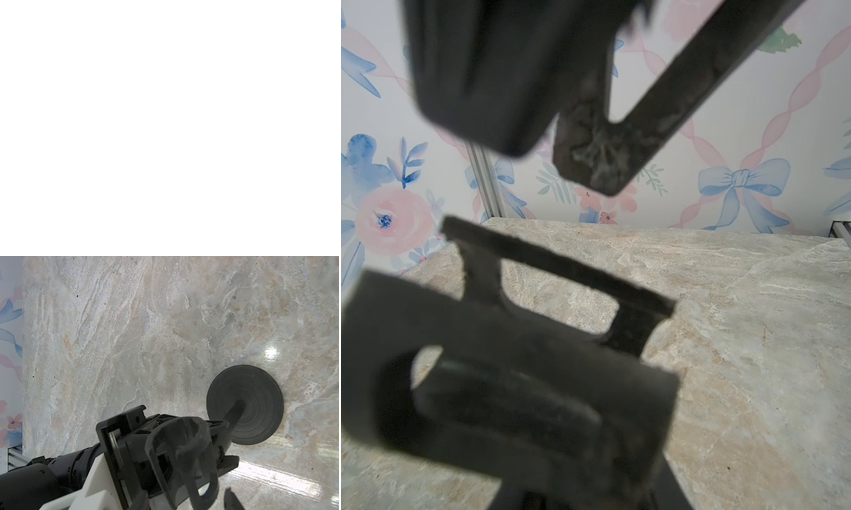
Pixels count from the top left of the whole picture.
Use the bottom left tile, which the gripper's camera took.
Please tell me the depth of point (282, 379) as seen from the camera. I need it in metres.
0.272 m, roughly.
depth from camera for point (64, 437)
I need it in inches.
Looks like 20.8 in.
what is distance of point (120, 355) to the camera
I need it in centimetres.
42.7 cm, roughly.
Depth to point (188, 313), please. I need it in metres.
Approximately 0.346 m.
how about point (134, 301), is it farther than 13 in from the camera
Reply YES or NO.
YES
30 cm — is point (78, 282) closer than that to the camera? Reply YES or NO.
NO
